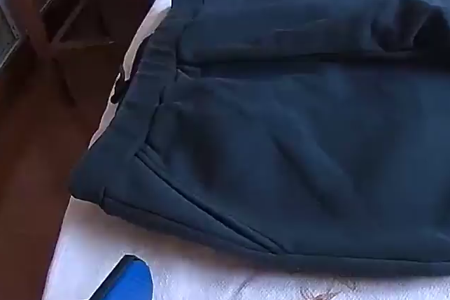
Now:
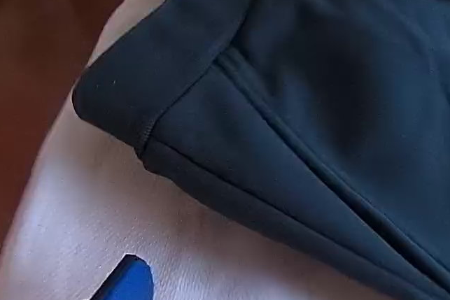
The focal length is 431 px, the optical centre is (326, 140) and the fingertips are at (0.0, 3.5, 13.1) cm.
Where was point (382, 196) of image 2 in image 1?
[229, 206]
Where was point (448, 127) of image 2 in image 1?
[273, 158]
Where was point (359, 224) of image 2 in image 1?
[216, 223]
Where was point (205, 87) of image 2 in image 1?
[129, 169]
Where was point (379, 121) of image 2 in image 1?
[225, 165]
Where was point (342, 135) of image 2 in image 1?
[205, 178]
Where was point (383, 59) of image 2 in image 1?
[225, 129]
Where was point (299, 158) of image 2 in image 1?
[181, 195]
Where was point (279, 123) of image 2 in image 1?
[170, 179]
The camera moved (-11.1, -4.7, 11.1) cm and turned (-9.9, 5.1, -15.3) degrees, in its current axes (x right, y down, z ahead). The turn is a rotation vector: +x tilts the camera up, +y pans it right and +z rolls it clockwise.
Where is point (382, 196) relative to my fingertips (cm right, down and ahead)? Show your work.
Same point in image 1: (229, 206)
Lens distortion: small
With the camera's turn undone = (229, 206) rotated by (9.9, -5.1, 15.3) degrees = (184, 99)
Shift in x = 184 - 382 = -198 px
Pixels from centre = 184 - 326 = -142 px
Depth = (focal length * move right - pixels from centre * move ahead) / shift = (431 * (-11.1) - (-142) * 11.1) / (-198) = (-4784.1 - (-1576.2)) / (-198) = -3207.9 / (-198) = 16.2 cm
Right of the camera = (x - centre x) * depth / focal length = (382 - 326) * 16.2 / 431 = 2.1 cm
Down from the camera = (y - centre y) * depth / focal length = (196 - 140) * 16.2 / 431 = 2.1 cm
From the fingertips = (right, down, depth) - fingertips = (2.1, 2.1, 16.2) - (0.0, 3.5, 13.1) = (2.1, -1.4, 3.1) cm
Between the fingers? no
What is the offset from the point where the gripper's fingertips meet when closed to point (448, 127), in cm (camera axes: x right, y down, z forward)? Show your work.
Same point in image 1: (273, 158)
Lens distortion: small
With the camera's turn undone = (273, 158) rotated by (9.9, -5.1, 15.3) degrees = (240, 63)
Shift in x = 240 - 448 = -208 px
Pixels from centre = 240 - 326 = -86 px
Depth = (focal length * move right - pixels from centre * move ahead) / shift = (431 * (-11.1) - (-86) * 11.1) / (-208) = (-4784.1 - (-954.6)) / (-208) = -3829.5 / (-208) = 18.4 cm
Right of the camera = (x - centre x) * depth / focal length = (448 - 326) * 18.4 / 431 = 5.2 cm
Down from the camera = (y - centre y) * depth / focal length = (127 - 140) * 18.4 / 431 = -0.6 cm
From the fingertips = (right, down, depth) - fingertips = (5.2, -0.6, 18.4) - (0.0, 3.5, 13.1) = (5.2, -4.1, 5.3) cm
Between the fingers? no
